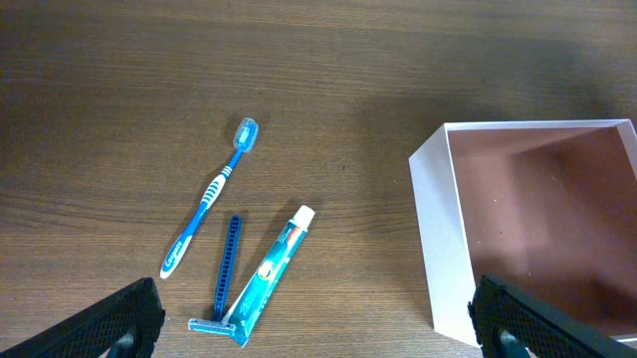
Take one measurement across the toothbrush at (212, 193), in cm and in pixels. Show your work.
Physical size ≈ 18.4 cm
Opposite edges: (165, 277), (254, 121)
Size in the image = √((254 - 165)² + (277 - 121)²) = 180 px
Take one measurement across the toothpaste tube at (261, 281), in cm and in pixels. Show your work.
Physical size ≈ 14.1 cm
Opposite edges: (231, 337), (302, 206)
Size in the image = √((302 - 231)² + (337 - 206)²) = 149 px
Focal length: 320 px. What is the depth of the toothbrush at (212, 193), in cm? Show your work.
Depth = focal length × physical size / size in the image = 320 × 18.4 / 180 = 32.7 cm
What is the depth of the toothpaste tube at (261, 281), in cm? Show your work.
Depth = focal length × physical size / size in the image = 320 × 14.1 / 149 = 30.3 cm
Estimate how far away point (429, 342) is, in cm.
32.4
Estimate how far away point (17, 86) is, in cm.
37.2
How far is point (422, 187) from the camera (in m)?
0.34
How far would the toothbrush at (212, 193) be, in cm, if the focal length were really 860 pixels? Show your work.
Depth = focal length × physical size / size in the image = 860 × 18.4 / 180 = 87.9 cm
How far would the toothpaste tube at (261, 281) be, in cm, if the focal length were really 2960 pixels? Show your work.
Depth = focal length × physical size / size in the image = 2960 × 14.1 / 149 = 280.1 cm
